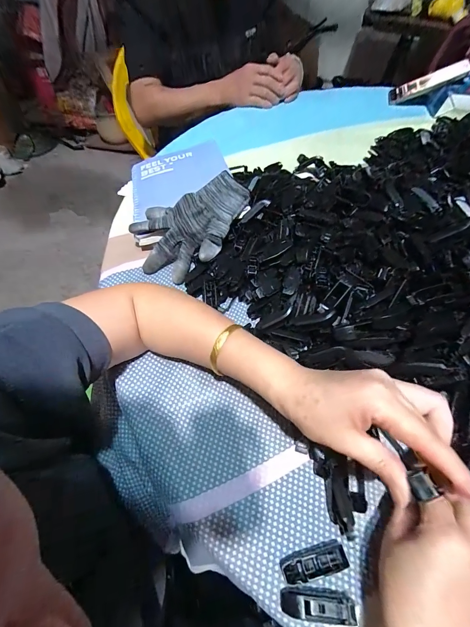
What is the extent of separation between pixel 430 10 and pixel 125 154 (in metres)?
1.994

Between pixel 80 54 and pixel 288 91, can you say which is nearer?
pixel 288 91

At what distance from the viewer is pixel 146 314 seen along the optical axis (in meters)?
0.319

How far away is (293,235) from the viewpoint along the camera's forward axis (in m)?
0.394

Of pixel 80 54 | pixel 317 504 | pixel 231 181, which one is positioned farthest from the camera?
pixel 80 54

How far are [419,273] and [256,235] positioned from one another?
20.6 cm

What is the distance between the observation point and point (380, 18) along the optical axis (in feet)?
5.329

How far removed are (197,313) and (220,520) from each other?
7.87 inches

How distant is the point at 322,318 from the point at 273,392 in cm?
12.1

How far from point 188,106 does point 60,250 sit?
1542mm

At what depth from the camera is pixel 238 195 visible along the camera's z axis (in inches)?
16.43

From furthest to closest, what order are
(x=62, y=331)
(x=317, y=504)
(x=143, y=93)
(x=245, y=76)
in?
(x=143, y=93) → (x=245, y=76) → (x=317, y=504) → (x=62, y=331)

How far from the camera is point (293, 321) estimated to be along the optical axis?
34.0 centimetres

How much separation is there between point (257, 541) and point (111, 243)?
0.459 meters

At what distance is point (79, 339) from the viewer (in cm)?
25.8

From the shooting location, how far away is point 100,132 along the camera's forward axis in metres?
2.309

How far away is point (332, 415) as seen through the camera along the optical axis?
21.2 cm

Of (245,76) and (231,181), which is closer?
(231,181)

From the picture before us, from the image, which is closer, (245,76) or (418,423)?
(418,423)

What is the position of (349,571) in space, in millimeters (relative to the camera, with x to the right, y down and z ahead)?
(97, 222, 256)

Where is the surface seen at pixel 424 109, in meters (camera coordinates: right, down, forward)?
(0.472, -0.513, 0.796)

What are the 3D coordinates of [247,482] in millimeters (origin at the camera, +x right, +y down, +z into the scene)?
(11, 166, 285)

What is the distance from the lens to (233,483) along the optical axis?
11.15 inches
